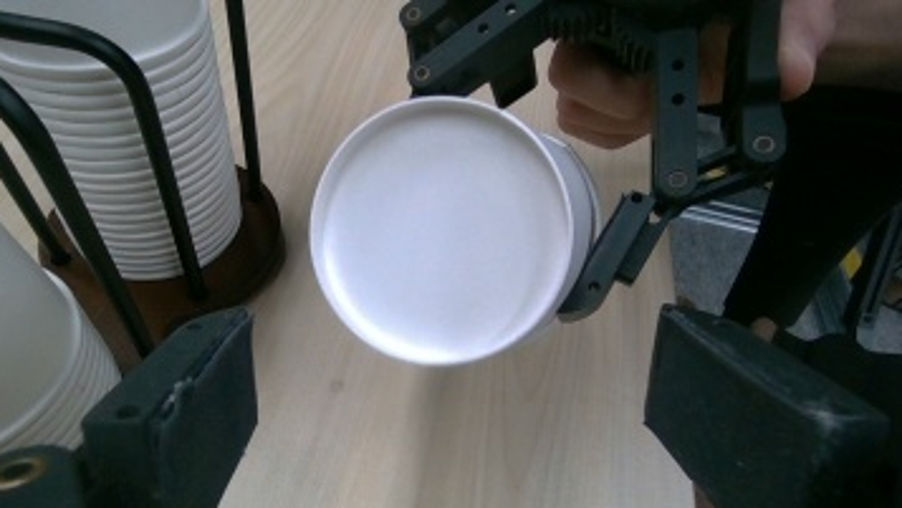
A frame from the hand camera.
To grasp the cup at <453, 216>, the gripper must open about 2.2 in.
